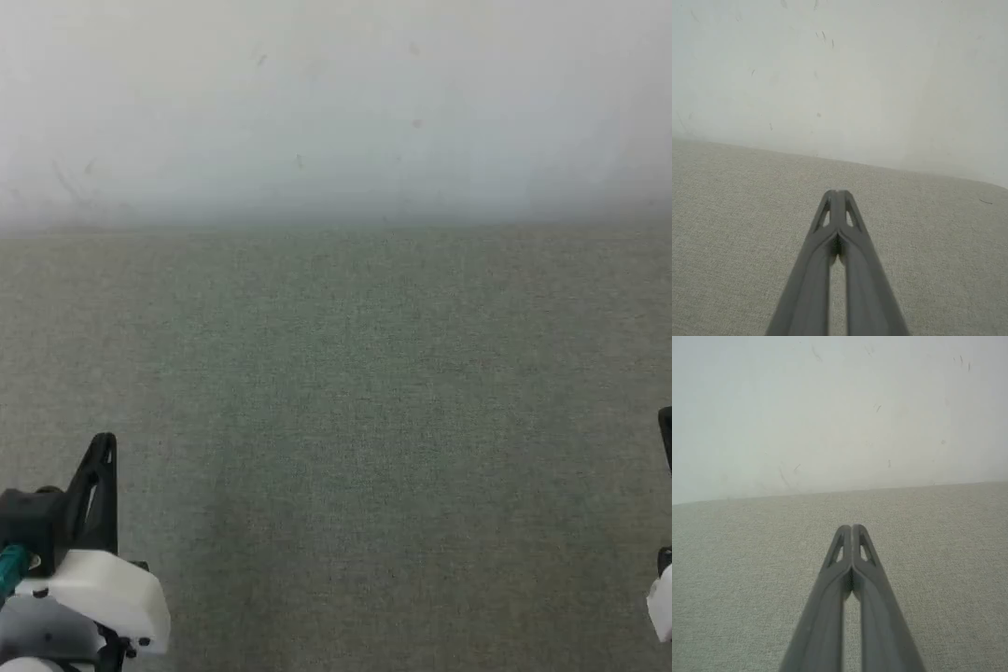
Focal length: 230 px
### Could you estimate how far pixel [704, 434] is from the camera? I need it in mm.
527

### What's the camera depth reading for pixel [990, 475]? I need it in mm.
573

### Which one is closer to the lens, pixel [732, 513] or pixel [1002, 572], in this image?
pixel [1002, 572]

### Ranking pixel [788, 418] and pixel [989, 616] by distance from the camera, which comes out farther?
pixel [788, 418]

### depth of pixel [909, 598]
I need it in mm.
229

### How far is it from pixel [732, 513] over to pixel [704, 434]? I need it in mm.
232

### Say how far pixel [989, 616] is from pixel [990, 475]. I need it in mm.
485

